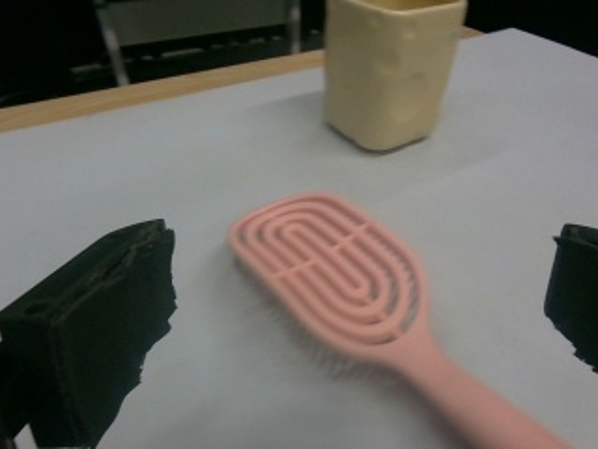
Input: The cream square cup @ [391, 72] vs the surface at [182, 21], which is nearer the lens? Format: JSON
Output: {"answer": "cream square cup @ [391, 72]"}
Input: Checking: how far is the surface at [496, 118] from my camera right now? Measure in inches. Format: JSON
Output: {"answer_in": 15.2}
Input: Of the surface at [230, 98] and the surface at [494, 386], which is a longer way from the camera? Format: JSON
Output: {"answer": "surface at [230, 98]"}
Input: How far would I have to move to get from the surface at [464, 305] to the cream square cup @ [391, 72] in a straight line? Measure in inches. Format: JSON
Output: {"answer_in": 6.6}
